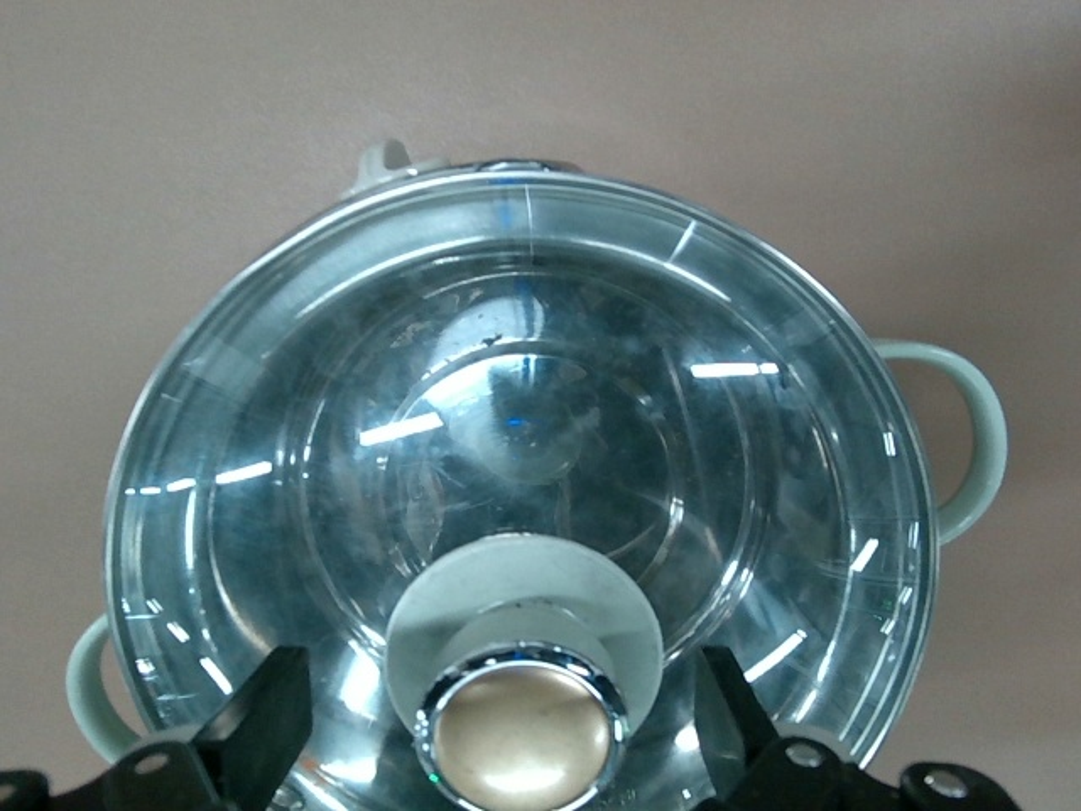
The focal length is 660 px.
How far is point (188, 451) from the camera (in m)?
0.185
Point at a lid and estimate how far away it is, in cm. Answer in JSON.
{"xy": [504, 347], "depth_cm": 19.6}
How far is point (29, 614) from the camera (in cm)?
34.0
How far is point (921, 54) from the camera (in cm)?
28.9
